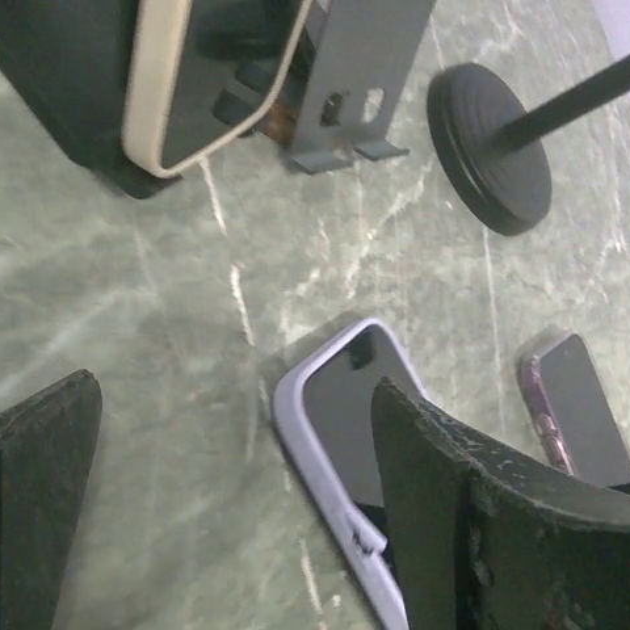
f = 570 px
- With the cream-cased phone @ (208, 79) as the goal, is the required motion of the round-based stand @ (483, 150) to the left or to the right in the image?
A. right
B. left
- B.
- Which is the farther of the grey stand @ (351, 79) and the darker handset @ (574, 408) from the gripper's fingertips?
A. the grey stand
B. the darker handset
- B.
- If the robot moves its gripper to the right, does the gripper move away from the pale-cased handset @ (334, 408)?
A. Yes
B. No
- B.
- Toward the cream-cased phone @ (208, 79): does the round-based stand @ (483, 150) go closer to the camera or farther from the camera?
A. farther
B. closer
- B.
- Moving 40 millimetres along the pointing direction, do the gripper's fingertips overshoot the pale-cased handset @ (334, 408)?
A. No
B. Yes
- B.
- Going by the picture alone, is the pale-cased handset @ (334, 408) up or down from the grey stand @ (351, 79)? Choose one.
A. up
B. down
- B.
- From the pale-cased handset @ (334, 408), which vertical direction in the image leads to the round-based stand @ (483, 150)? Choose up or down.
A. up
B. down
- A.
